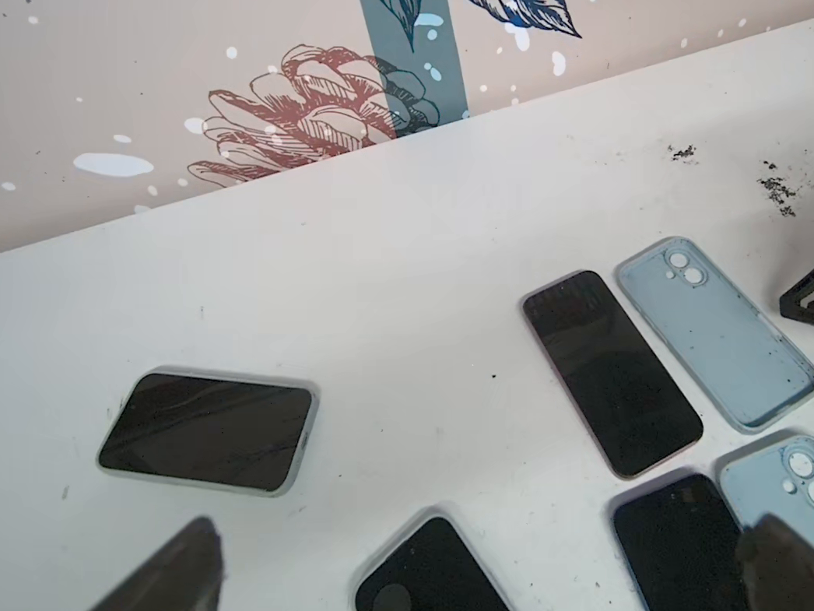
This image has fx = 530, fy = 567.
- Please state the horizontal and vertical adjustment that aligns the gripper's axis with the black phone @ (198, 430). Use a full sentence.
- Move the gripper 205 mm to the left and 201 mm down.
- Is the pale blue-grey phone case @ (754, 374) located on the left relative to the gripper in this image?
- No
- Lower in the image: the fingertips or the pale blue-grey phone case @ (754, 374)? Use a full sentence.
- The fingertips are lower in the image.
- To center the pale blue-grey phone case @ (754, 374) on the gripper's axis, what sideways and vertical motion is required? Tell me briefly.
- It's 200 mm to the right and 163 mm down.
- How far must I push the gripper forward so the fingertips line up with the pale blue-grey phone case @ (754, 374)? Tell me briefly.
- 236 mm along the approach axis.
